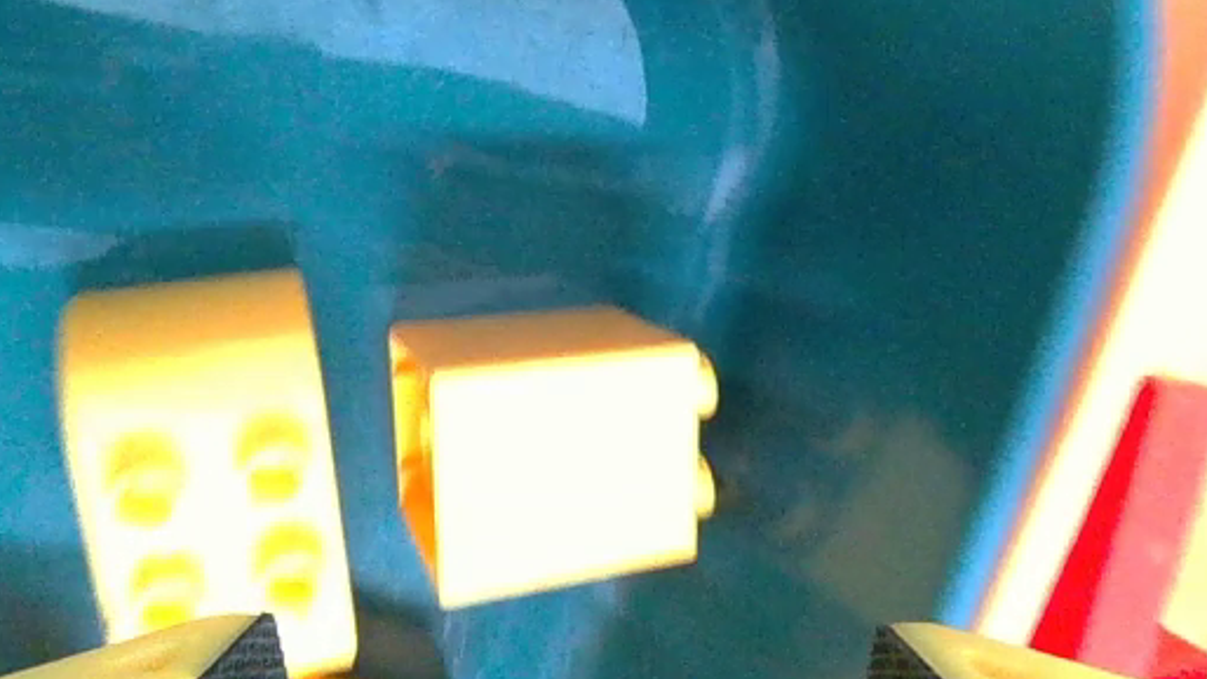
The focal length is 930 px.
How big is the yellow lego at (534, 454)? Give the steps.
True size ≈ 4.6 cm
Edges: (400, 467), (697, 440)
Size in the image = √((697 − 400)² + (467 − 440)²) = 298 px
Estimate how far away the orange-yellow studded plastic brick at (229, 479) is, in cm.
11.5
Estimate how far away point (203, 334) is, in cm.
12.4
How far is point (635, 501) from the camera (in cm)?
13.1
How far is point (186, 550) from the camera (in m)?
0.123
